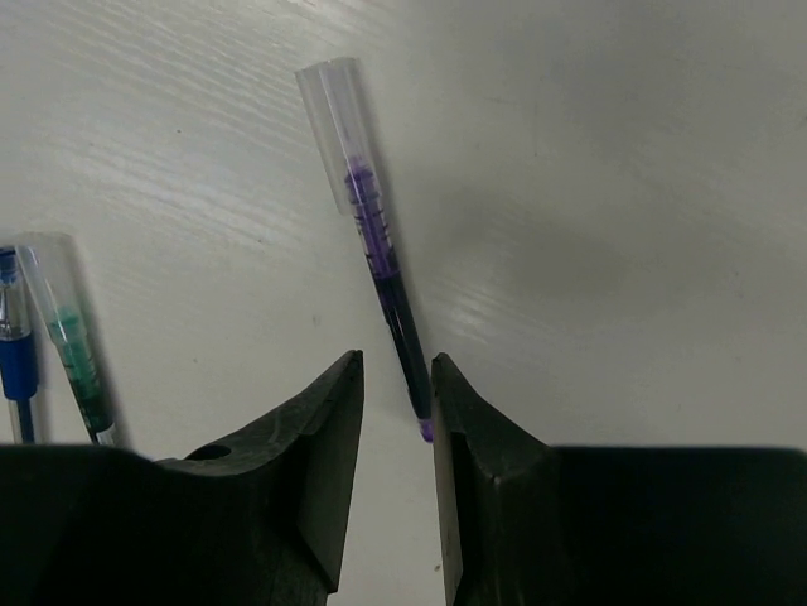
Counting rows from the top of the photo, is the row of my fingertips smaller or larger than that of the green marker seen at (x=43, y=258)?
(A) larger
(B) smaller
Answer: (A) larger
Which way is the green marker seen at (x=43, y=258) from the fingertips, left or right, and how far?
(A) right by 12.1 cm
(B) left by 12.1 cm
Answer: (B) left by 12.1 cm
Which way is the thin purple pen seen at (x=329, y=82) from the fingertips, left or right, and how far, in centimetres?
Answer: left by 1.8 cm
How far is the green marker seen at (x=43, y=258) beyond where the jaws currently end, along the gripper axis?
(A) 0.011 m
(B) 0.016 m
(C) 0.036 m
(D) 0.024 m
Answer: (C) 0.036 m
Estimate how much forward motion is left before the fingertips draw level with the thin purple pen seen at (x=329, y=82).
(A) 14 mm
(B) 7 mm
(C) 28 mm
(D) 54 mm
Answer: (D) 54 mm
